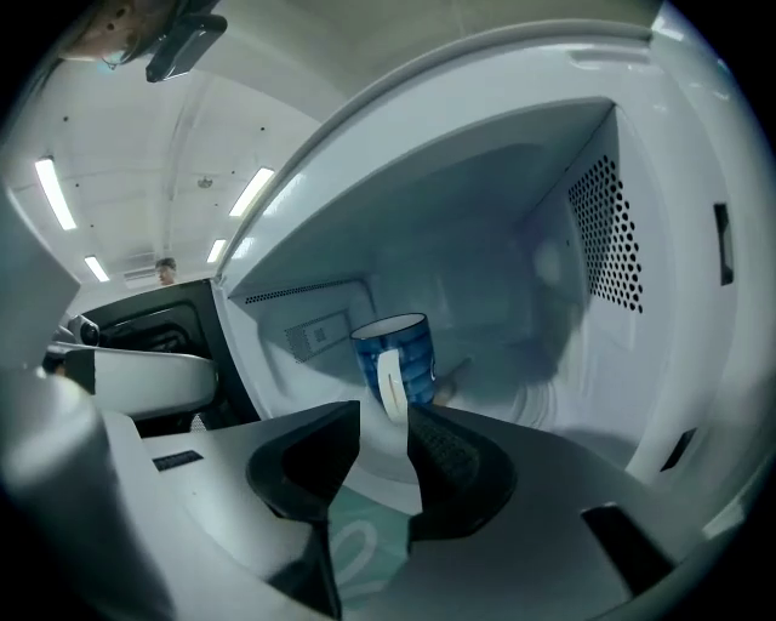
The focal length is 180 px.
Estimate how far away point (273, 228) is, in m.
0.086
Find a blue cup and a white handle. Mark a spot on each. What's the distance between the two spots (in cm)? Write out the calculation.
Blue cup: at (394, 348), depth ≈ 14.0 cm
White handle: at (389, 371), depth ≈ 13.5 cm
Offset in the image plane ≈ 1.7 cm
Depth offset = 14.0 - 13.5 = 0.5 cm
Total distance = √(offset in the image plane² + depth offset²) = √(1.7² + 0.5²) = 1.8 cm
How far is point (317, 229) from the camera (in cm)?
8.6
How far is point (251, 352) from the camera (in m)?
0.178
